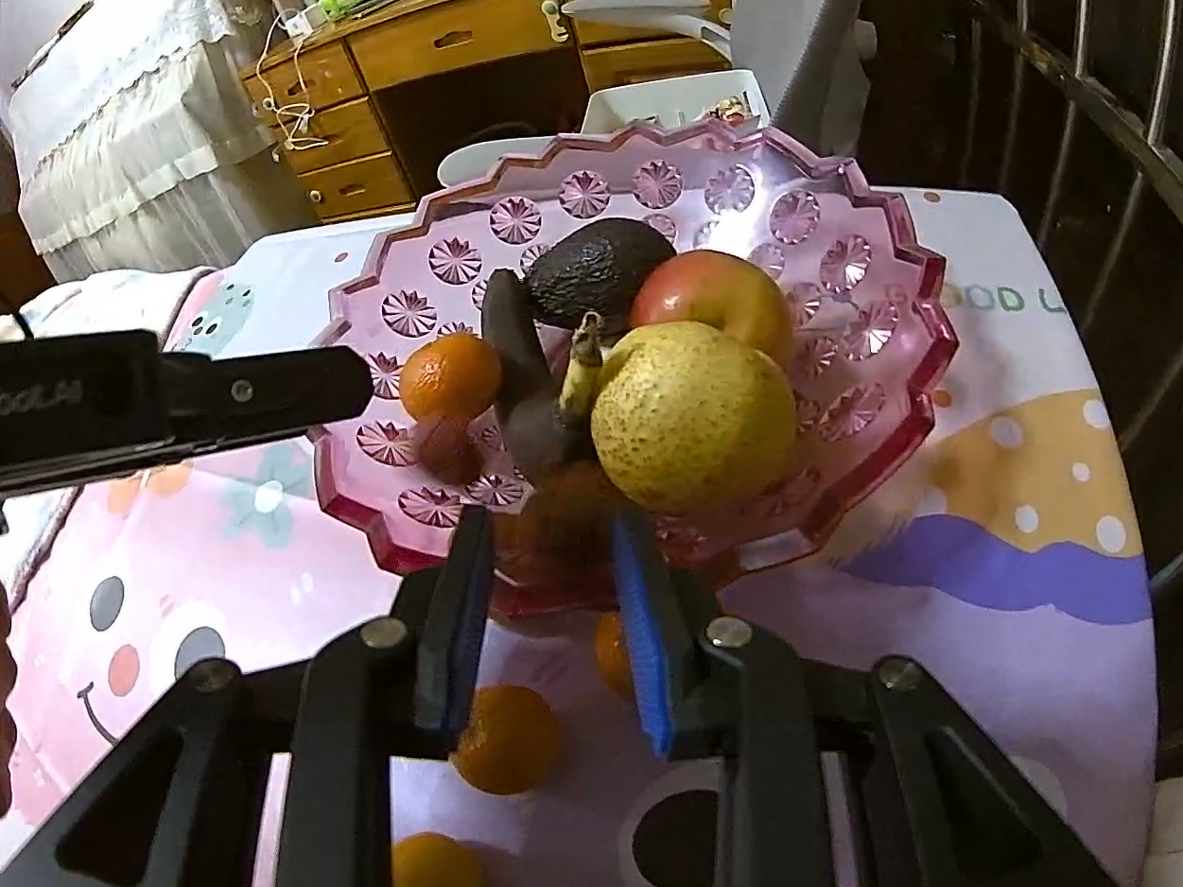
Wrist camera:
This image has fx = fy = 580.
the apple at 700,286 vs the dark avocado at 595,269 nearer camera - the apple
the pink bowl at 831,238/the yellow pear-like fruit at 694,413 closer to camera - the yellow pear-like fruit
width across the yellow pear-like fruit at 694,413 - 2.4 inches
